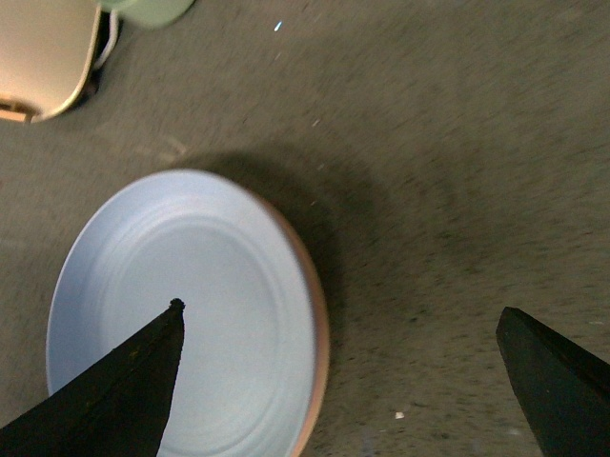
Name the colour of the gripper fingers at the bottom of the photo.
The gripper fingers are black.

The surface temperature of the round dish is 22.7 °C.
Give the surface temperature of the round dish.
22.7 °C

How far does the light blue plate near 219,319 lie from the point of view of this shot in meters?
0.259 meters

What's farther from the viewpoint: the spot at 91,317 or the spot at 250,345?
The spot at 91,317

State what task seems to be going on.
The gripper seems to be reaching for the edge of the round dish, perhaps to pick it up.

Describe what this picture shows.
A round, pale plate or shallow dish sits on a speckled grey-brown surface between two dark gripper fingers, with parts of a beige object and a pale green object at the top left.

